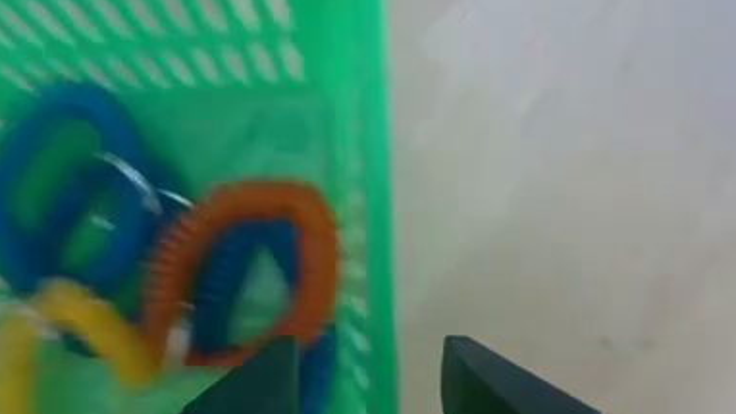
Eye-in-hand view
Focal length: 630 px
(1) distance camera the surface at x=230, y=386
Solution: I'd say 80 millimeters.
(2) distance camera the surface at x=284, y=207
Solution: I'd say 145 millimeters.
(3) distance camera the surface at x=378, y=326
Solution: I'd say 116 millimeters.
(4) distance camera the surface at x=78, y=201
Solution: I'd say 151 millimeters.
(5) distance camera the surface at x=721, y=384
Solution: I'd say 163 millimeters.
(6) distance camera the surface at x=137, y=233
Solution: I'd say 147 millimeters.
